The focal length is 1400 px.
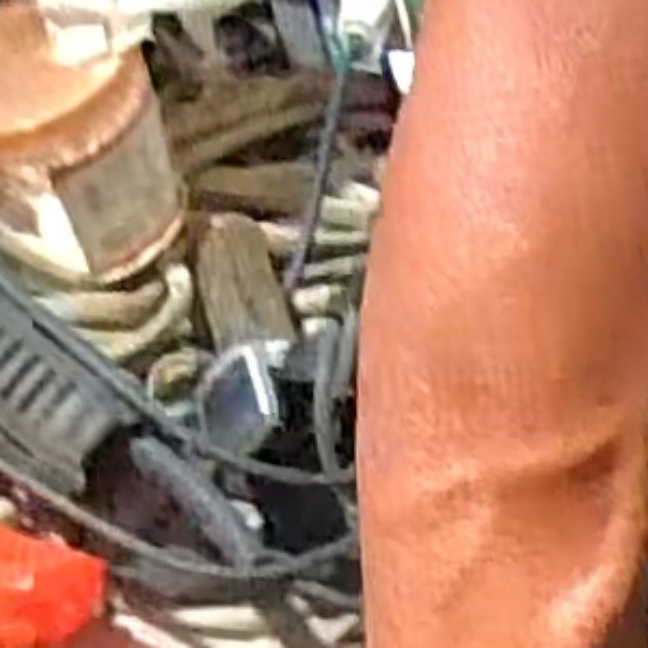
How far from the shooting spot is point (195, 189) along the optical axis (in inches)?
26.59

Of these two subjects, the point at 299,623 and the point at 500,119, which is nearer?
the point at 500,119

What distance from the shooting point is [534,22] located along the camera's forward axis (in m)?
0.253

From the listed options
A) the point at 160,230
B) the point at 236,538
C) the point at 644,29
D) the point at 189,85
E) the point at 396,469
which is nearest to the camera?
the point at 644,29

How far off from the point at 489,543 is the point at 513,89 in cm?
8.4

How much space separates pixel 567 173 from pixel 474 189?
17mm

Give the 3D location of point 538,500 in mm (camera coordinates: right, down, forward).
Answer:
(40, 32, 262)

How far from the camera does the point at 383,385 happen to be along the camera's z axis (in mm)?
272

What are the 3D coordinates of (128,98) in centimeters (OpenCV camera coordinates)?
(-8.1, -9.4, 57.9)

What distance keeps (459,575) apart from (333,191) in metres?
0.450

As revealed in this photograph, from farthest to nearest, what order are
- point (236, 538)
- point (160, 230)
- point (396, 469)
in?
point (160, 230) > point (236, 538) > point (396, 469)

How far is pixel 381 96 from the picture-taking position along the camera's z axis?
74.8 centimetres

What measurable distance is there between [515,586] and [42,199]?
372mm

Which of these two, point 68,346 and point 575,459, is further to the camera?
point 68,346

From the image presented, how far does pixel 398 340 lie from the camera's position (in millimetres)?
268

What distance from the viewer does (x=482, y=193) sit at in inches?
10.12

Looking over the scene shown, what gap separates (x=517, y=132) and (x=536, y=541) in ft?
0.246

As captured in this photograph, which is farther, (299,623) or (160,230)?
(160,230)

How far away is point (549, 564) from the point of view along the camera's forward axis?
262mm

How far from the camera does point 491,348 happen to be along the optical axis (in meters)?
0.259

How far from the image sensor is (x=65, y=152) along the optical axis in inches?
22.58

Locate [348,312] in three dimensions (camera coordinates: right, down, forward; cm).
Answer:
(1.2, -0.6, 67.4)

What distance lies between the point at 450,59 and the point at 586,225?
0.140ft
